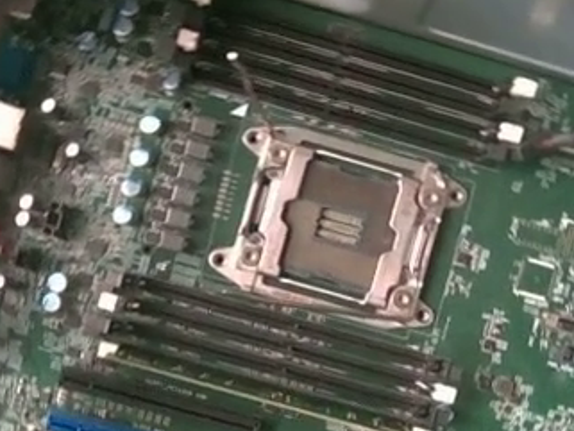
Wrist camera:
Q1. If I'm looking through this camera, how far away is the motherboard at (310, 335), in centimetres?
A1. 31.2 cm

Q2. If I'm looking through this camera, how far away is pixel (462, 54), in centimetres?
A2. 32.6 cm

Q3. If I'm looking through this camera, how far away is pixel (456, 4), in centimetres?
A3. 28.8 cm

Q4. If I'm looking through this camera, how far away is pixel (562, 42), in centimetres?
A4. 29.4 cm

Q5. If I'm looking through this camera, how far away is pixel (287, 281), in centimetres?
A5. 31.3 cm

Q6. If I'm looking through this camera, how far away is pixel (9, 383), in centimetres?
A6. 31.2 cm

